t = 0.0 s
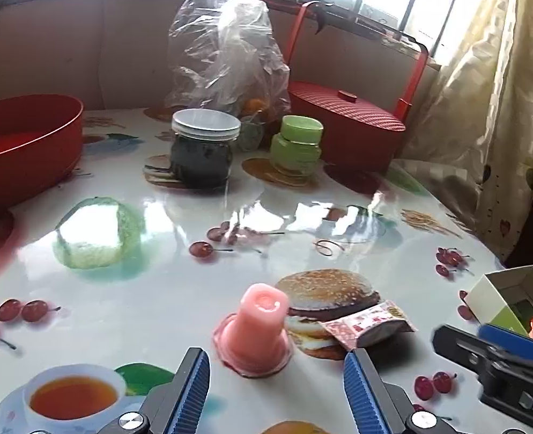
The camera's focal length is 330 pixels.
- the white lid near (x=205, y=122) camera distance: 12.6 in
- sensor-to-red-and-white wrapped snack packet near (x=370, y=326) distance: 7.9 in
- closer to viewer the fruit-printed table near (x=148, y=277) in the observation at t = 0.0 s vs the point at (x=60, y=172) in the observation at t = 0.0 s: the fruit-printed table near (x=148, y=277) in the observation at t = 0.0 s
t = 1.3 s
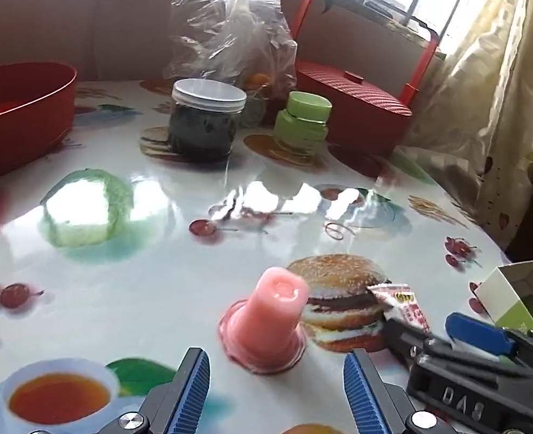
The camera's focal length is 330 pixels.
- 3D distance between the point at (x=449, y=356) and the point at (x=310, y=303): 3.7 in
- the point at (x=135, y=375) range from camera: 5.3 in
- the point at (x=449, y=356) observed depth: 5.1 in
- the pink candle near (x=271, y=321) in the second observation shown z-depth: 5.7 in
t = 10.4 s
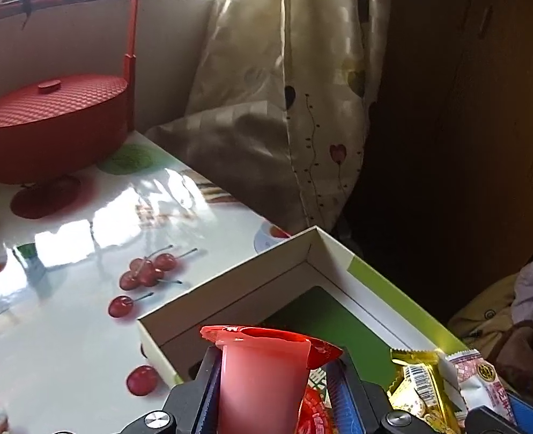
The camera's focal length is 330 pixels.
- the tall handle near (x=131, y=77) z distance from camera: 15.5 in
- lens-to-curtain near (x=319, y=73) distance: 22.3 in
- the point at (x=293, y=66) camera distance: 21.7 in
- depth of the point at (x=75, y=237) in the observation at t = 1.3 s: 7.4 in
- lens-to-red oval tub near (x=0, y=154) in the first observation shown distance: 8.2 in
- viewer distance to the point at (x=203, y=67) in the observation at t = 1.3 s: 13.5 in
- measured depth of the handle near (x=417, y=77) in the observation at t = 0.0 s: 19.6 in
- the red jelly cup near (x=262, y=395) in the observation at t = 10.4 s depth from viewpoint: 3.4 in
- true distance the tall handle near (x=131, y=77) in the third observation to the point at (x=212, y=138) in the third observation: 8.5 in
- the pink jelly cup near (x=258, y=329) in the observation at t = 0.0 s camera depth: 6.5 in
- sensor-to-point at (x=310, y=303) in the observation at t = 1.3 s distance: 7.9 in
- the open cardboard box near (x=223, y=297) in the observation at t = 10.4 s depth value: 8.1 in
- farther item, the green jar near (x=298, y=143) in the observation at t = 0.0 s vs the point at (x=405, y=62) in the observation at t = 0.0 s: the point at (x=405, y=62) in the observation at t = 0.0 s
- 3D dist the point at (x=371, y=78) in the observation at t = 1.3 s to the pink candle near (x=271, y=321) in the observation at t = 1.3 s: 26.4 in
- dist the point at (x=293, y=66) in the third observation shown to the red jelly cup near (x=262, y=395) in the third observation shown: 22.4 in
